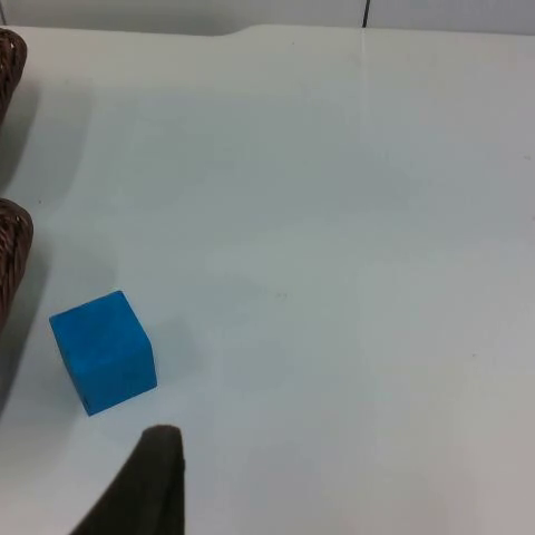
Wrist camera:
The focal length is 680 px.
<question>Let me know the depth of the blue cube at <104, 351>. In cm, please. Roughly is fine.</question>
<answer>41 centimetres</answer>
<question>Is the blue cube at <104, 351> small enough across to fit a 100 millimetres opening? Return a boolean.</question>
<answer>true</answer>
